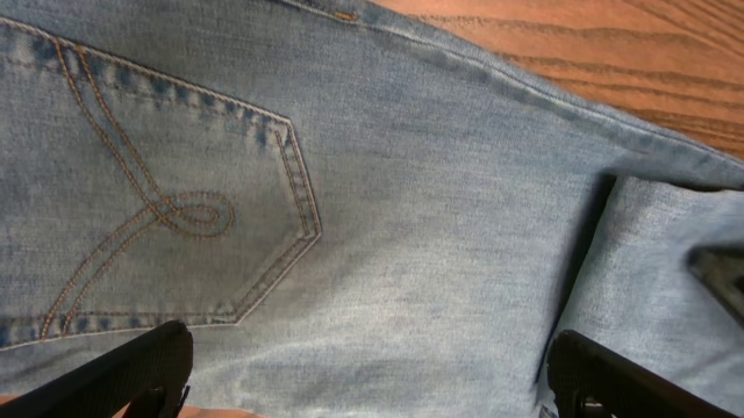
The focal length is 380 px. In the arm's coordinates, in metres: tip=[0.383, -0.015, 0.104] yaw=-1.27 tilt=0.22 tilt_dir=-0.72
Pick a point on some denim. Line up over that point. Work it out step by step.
Denim: at (228, 125)
Spot straight below the gripper: (331, 203)
Offset right in the image ≈ -0.047 m
Offset up in the image ≈ 0.041 m
Image right, in the arm's axes = (cos(yaw), sin(yaw)) = (cos(-1.27), sin(-1.27)) = (0.296, -0.955)
Image up, in the arm's axes = (-sin(yaw), cos(yaw)) = (0.955, 0.296)
Move = offset right × image right + offset up × image up = -0.047 × (0.296, -0.955) + 0.041 × (0.955, 0.296) = (0.025, 0.057) m
Target = tip + move = (0.383, -0.015) + (0.025, 0.057) = (0.408, 0.042) m
Distance to move = √(0.025² + 0.057²) = 0.062 m
Already lined up (within 0.02 m)? 0.062 ≥ 0.02, so no
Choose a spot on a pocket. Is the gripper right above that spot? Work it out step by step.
Pocket: at (161, 221)
Spot straight below the gripper: (331, 203)
Offset right in the image ≈ -0.085 m
Offset up in the image ≈ -0.005 m
Image right, in the arm's axes = (cos(yaw), sin(yaw)) = (cos(-1.27), sin(-1.27)) = (0.296, -0.955)
Image up, in the arm's axes = (-sin(yaw), cos(yaw)) = (0.955, 0.296)
Move = offset right × image right + offset up × image up = -0.085 × (0.296, -0.955) + (-0.005) × (0.955, 0.296) = (-0.030, 0.080) m
Target = tip + move = (0.383, -0.015) + (-0.030, 0.080) = (0.353, 0.065) m
Distance to move = √((-0.030)² + 0.080²) = 0.085 m
Lined up (within 0.02 m)? 0.085 ≥ 0.02, so no
